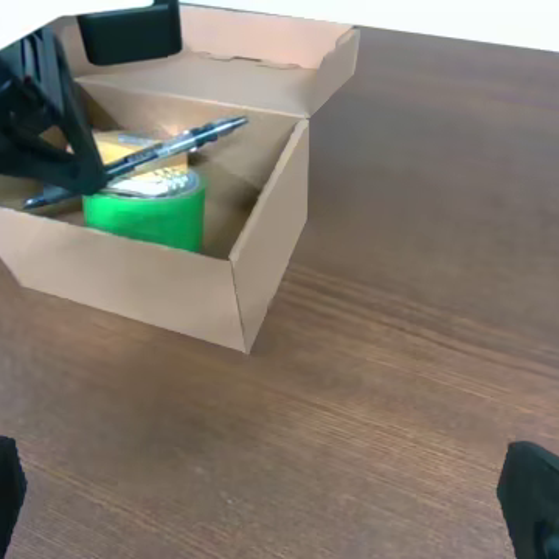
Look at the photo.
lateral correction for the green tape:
left
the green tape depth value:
345 mm
